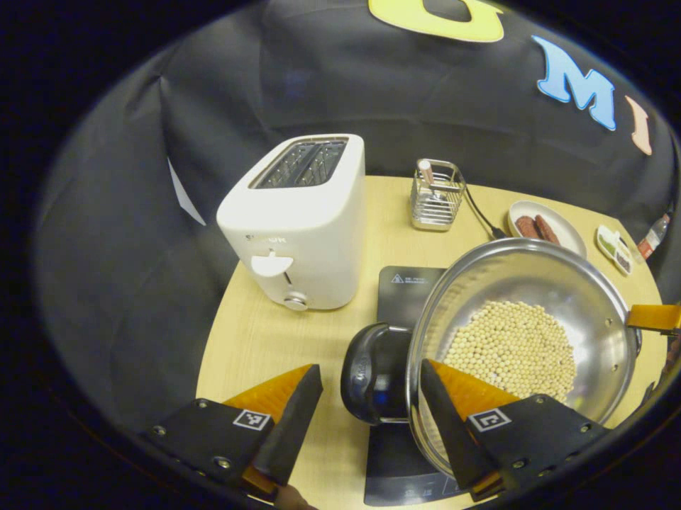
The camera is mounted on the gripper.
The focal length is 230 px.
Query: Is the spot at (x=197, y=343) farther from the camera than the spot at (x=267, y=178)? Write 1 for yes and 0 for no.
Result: 1
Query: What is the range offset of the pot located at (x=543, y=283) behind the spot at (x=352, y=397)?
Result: 77 mm
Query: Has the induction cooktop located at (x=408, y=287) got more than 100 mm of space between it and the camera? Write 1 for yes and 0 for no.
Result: 1
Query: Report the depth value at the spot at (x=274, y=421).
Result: 69 mm
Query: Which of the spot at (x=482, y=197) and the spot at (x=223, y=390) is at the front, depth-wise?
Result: the spot at (x=223, y=390)
